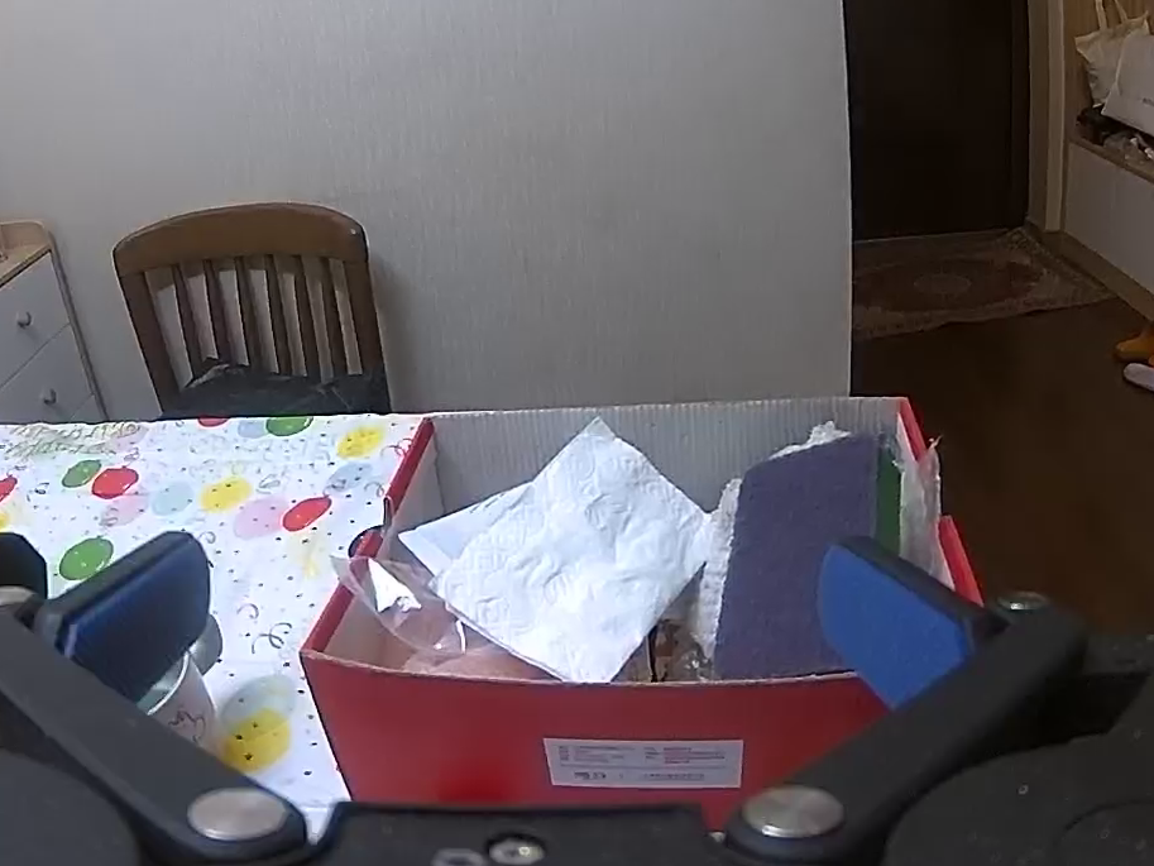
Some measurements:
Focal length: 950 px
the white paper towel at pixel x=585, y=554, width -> 8.9 centimeters
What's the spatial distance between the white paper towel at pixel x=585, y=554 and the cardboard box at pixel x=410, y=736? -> 11.1 centimeters
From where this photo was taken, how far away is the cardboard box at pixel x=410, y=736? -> 36.5 centimeters
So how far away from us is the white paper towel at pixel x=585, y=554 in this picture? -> 40.7 centimeters
